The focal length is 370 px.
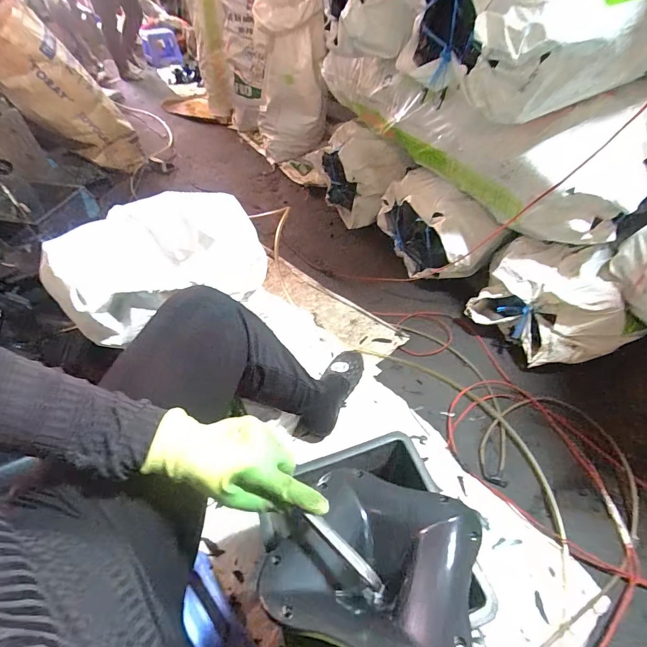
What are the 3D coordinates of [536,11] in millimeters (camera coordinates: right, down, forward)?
(315, -459, 528)

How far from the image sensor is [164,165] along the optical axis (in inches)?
71.41

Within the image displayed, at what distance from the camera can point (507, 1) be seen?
1.785 feet

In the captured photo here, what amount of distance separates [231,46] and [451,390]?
6.885 feet

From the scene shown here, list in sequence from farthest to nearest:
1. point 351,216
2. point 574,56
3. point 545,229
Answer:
point 351,216
point 545,229
point 574,56

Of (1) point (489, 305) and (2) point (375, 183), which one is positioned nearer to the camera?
(1) point (489, 305)

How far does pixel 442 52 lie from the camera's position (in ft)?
2.211

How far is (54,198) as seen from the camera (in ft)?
4.416

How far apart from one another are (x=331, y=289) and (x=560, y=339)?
0.669 metres

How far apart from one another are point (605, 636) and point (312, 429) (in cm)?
62.0

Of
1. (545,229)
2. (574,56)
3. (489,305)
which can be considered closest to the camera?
(574,56)

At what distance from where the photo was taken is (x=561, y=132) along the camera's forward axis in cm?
74.4

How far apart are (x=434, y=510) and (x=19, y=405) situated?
424 millimetres

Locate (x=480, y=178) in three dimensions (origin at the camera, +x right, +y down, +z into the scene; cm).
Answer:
(39.2, -36.3, 90.1)

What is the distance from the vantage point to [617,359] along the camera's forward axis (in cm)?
94.7

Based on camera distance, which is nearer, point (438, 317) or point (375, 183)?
point (438, 317)

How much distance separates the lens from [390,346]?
1021mm

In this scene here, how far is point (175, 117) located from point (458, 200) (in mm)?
2179

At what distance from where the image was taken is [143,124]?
234.7 cm

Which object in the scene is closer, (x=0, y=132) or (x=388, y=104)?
(x=388, y=104)

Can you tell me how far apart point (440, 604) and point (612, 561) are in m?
0.605

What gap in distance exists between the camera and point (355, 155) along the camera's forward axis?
1.288 meters

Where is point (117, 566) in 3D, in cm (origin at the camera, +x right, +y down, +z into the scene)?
(-17.4, 20.5, 31.5)
